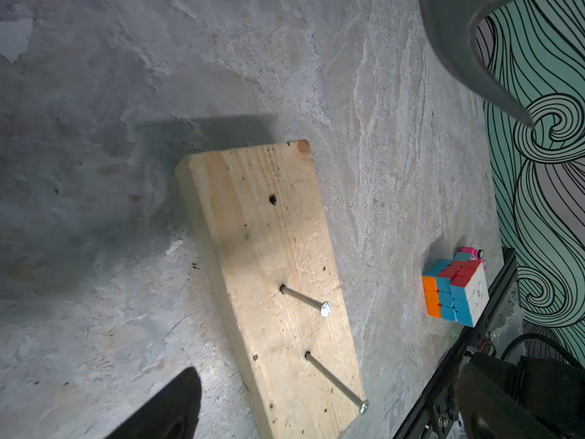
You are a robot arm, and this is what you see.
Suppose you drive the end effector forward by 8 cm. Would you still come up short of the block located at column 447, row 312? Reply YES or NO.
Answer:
YES
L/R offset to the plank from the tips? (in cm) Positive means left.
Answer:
4
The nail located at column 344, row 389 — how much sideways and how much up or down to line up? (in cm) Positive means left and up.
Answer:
(-1, -7)
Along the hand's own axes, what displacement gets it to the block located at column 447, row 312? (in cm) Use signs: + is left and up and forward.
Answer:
(-15, -14, 18)
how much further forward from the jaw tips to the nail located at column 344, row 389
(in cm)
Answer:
4
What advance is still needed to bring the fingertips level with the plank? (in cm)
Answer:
7
